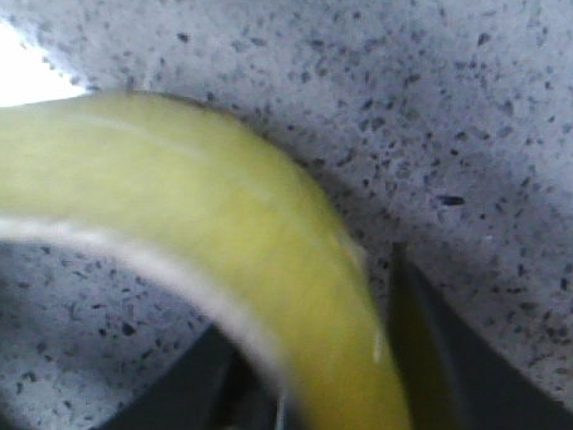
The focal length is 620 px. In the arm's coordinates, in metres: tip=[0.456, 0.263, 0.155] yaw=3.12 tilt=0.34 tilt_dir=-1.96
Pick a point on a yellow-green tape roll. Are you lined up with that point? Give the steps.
Yellow-green tape roll: at (153, 182)
Where the gripper would land: (336, 319)
Gap right in the picture ≈ -0.028 m
Gap up in the picture ≈ 0.030 m
Picture right, in the arm's axes = (cos(yaw), sin(yaw)) = (cos(3.12), sin(3.12)) = (-1.000, 0.022)
Picture up, in the arm's axes = (-sin(yaw), cos(yaw)) = (-0.022, -1.000)
Move = gap right × picture right + gap up × picture up = -0.028 × (-1.000, 0.022) + 0.030 × (-0.022, -1.000) = (0.027, -0.031) m
Target = tip + move = (0.456, 0.263) + (0.027, -0.031) = (0.483, 0.232) m
Distance to move = √(0.027² + (-0.031)²) = 0.041 m
Lined up (within 0.02 m)? 0.041 ≥ 0.02, so no
